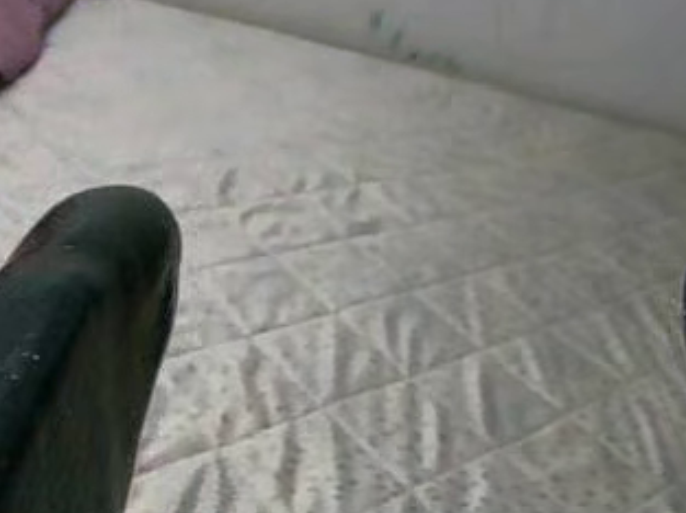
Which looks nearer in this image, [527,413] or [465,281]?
[527,413]

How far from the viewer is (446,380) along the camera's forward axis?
75.9 centimetres

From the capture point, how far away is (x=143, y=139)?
1005mm

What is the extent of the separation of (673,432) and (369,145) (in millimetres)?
526

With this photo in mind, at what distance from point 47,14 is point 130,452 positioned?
122.2 centimetres

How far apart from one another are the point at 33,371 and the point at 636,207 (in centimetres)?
116.9

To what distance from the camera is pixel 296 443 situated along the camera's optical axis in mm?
659

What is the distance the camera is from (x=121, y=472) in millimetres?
90

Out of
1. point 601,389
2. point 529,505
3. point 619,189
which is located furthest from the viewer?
point 619,189

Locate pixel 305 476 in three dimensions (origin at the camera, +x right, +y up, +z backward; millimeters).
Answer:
(-26, -153, -634)

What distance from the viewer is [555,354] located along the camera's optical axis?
2.729 ft

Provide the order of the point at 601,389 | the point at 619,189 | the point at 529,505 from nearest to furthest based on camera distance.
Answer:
the point at 529,505, the point at 601,389, the point at 619,189

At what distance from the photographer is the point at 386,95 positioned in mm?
1290

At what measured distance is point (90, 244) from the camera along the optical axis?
0.276ft

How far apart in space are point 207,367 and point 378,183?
406 millimetres

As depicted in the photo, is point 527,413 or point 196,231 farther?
point 196,231

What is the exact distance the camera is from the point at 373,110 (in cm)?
122.7

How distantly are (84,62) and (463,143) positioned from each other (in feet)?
1.682

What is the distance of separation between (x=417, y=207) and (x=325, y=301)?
242 mm

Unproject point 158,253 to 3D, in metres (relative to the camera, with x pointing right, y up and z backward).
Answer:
(-0.019, 0.001, -0.095)

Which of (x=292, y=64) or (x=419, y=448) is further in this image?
(x=292, y=64)

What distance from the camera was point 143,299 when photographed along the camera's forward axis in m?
0.090

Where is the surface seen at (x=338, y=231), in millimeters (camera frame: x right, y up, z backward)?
(-5, 28, -930)
